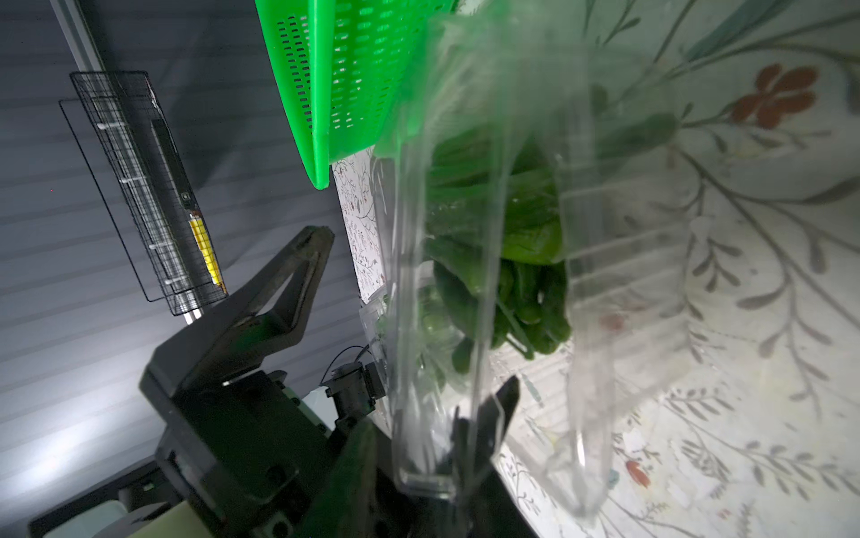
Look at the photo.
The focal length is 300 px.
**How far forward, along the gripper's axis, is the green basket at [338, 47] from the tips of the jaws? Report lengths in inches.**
The green basket at [338, 47]: 5.3 inches.

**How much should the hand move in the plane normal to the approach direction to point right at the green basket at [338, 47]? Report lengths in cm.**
Go 4.4 centimetres to the left and 11.3 centimetres up.

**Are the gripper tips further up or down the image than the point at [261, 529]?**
In the image, the gripper tips appear further up.

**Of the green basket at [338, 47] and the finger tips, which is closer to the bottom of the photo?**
The finger tips are nearer the bottom of the photo than the green basket at [338, 47].

